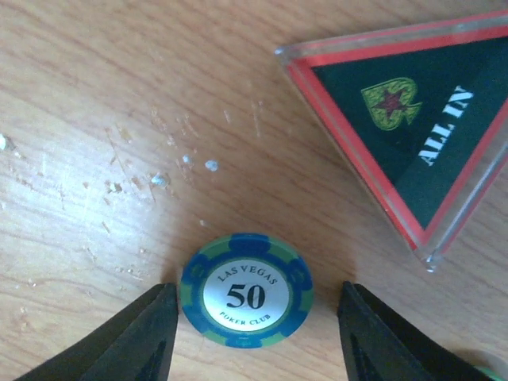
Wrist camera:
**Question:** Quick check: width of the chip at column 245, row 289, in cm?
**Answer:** 4.0

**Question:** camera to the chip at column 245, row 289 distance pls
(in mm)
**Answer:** 91

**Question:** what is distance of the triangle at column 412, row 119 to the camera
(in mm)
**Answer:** 74

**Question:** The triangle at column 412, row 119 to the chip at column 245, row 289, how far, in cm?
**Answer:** 6.4

